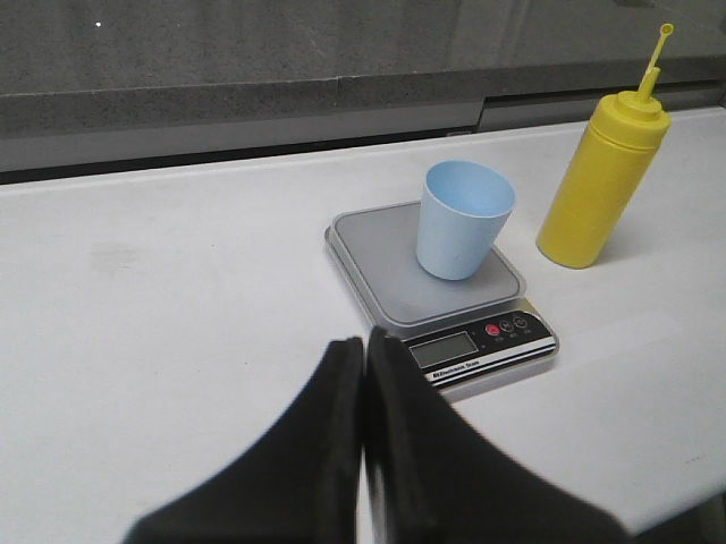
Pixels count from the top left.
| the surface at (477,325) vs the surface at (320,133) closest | surface at (477,325) |
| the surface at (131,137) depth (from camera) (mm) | 581 |
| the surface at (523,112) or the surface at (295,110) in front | surface at (295,110) |
